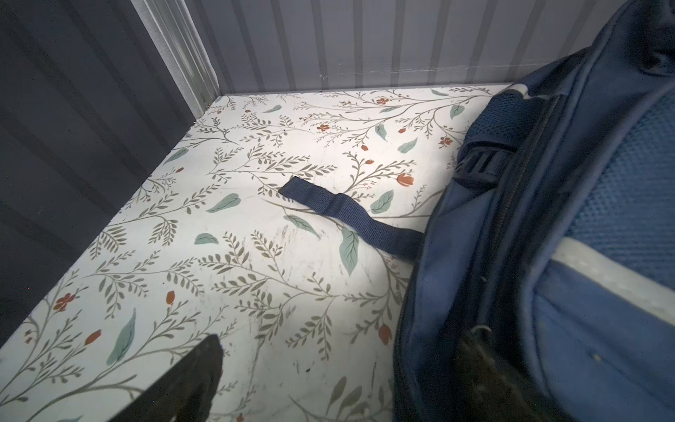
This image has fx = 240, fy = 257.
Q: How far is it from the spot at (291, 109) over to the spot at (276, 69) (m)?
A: In the real scene, the spot at (291, 109) and the spot at (276, 69) are separated by 0.111 meters, point to point.
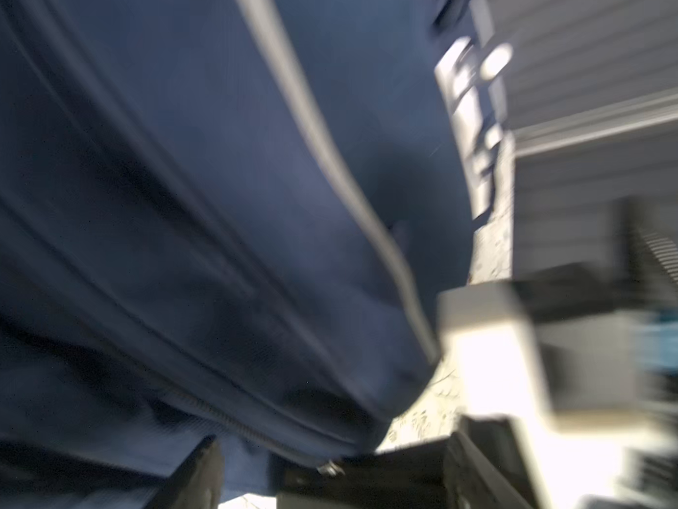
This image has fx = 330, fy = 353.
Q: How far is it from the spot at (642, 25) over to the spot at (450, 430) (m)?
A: In the real scene, the spot at (642, 25) and the spot at (450, 430) are separated by 0.603 meters, point to point.
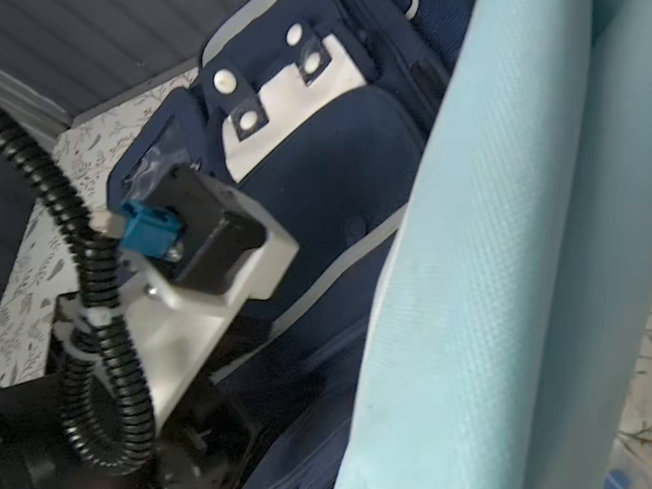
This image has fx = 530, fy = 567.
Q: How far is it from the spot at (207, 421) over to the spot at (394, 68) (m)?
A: In the real scene, the spot at (207, 421) and the spot at (394, 68) are separated by 0.234 meters, point to point.
